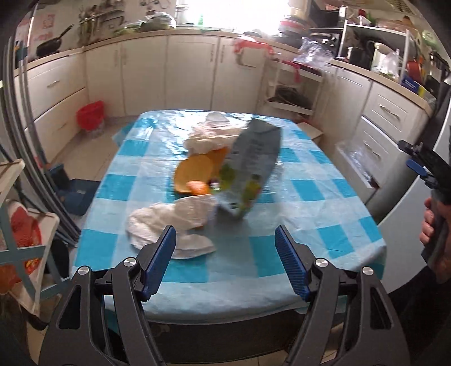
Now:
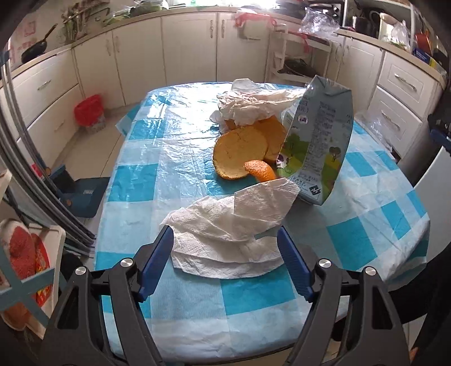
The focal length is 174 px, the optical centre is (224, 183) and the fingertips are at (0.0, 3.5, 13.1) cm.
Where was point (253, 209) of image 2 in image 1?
[184, 212]
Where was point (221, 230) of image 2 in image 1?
[163, 224]
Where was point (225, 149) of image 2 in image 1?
[183, 171]
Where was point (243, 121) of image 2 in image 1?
[199, 150]
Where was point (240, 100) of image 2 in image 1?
[199, 134]
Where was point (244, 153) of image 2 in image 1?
[196, 174]
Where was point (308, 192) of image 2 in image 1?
[228, 206]
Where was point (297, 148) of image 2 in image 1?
[228, 173]
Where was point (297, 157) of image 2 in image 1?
[227, 180]
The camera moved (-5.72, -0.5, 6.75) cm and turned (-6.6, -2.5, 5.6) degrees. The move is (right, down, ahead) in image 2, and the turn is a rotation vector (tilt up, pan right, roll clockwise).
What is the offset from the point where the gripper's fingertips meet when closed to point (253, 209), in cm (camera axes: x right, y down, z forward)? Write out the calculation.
Same point in image 1: (184, 212)
Lens distortion: small
Without the rotation = (184, 212) rotated by (6.6, 2.5, -5.6) degrees = (194, 195)
Parallax in x = 194 - 253 = -59 px
Pixels from centre = 194 - 224 = -30 px
Depth = (focal length * move right - pixels from centre * move ahead) / parallax = (174 * (-5.72) - (-30) * 6.75) / (-59) = (-995.28 - (-202.5)) / (-59) = -792.78 / (-59) = 13.4 cm
Right of the camera = (x - centre x) * depth / focal length = (253 - 224) * 13.4 / 174 = 2.2 cm
Down from the camera = (y - centre y) * depth / focal length = (209 - 183) * 13.4 / 174 = 2.0 cm
Offset = (right, down, depth) - fingertips = (2.2, 2.0, 13.4) - (0.0, 3.5, 13.1) = (2.2, -1.5, 0.3) cm
Between the fingers? maybe
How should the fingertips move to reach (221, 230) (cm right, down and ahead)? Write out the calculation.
Same point in image 1: (163, 224)
Lens distortion: too large to triangulate
Estimated depth ≈ 13.8 cm
Right of the camera = (x - centre x) * depth / focal length = (221 - 224) * 13.8 / 174 = -0.2 cm
Down from the camera = (y - centre y) * depth / focal length = (230 - 183) * 13.8 / 174 = 3.7 cm
Offset = (right, down, depth) - fingertips = (-0.2, 3.7, 13.8) - (0.0, 3.5, 13.1) = (-0.2, 0.2, 0.7) cm
Between the fingers? maybe
